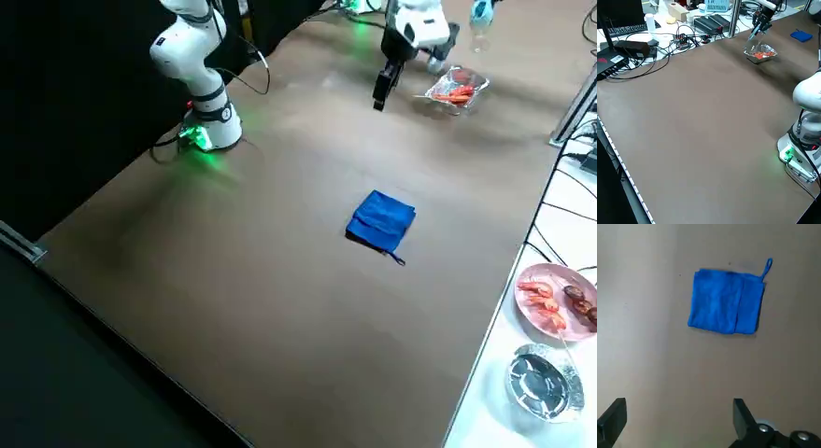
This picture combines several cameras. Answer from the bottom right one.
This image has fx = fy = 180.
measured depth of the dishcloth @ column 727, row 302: 17.7 inches
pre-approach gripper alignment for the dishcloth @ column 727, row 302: right 3.9 inches, up 4.2 inches
